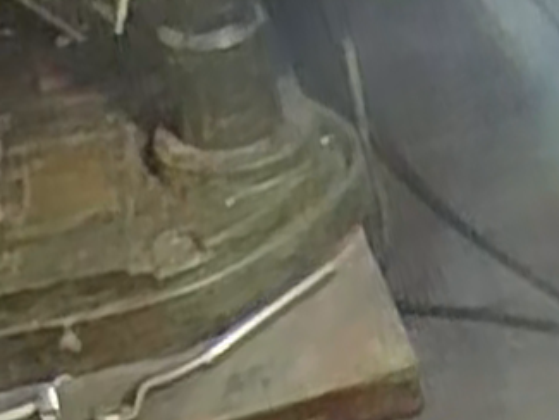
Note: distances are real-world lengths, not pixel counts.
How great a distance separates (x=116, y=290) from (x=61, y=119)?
0.29m

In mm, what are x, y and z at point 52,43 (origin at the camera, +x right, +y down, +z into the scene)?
(-247, -182, 1536)

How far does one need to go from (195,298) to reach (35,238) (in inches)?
6.58

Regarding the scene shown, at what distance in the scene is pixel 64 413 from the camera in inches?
44.36

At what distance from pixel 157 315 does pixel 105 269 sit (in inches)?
2.29

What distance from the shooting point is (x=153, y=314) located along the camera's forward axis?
115.8 cm

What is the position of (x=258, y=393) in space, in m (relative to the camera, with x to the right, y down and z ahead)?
(-0.016, 0.146, 1.093)

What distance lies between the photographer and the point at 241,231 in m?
1.21

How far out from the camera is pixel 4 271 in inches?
46.01

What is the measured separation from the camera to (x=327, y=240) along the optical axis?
1209 mm

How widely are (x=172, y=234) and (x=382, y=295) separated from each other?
0.19 m

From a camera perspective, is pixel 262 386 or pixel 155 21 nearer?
pixel 262 386

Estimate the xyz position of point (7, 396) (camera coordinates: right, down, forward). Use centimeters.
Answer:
(-22.1, 15.3, 114.6)

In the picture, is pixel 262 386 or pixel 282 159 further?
pixel 282 159

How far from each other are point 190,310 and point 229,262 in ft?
0.19

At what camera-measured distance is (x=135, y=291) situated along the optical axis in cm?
116.0

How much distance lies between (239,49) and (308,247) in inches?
7.16

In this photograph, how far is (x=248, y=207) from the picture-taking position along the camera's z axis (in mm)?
1214

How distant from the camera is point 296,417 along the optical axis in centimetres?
108.8

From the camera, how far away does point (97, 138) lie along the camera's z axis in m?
1.35
